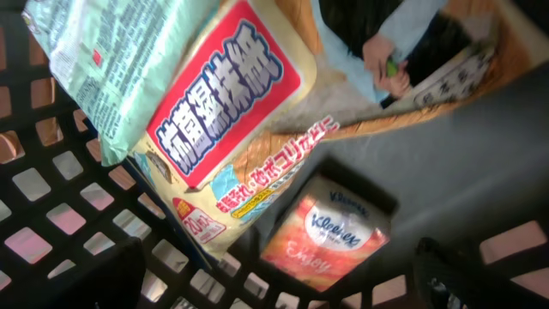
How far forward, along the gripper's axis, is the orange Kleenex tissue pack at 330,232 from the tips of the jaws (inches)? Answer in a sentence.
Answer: The forward offset of the orange Kleenex tissue pack at 330,232 from the gripper's fingertips along the tool axis is 2.0 in.
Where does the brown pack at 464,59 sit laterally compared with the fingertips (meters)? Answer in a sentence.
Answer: Taken left-right from the claw, the brown pack at 464,59 is located 0.058 m right.
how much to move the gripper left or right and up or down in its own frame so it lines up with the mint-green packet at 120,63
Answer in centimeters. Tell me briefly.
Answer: Move the gripper 6.0 cm left and 5.7 cm up.
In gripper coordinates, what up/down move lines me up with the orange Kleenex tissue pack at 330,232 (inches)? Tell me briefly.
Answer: Move the gripper 1.4 in down.
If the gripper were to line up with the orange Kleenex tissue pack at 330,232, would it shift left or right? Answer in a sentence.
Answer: From the hand's current position, the orange Kleenex tissue pack at 330,232 is to the right.
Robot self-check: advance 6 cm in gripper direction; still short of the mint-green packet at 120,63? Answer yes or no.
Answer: no
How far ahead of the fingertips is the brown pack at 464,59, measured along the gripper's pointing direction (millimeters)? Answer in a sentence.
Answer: The forward offset of the brown pack at 464,59 from the gripper's fingertips along the tool axis is 17 mm.
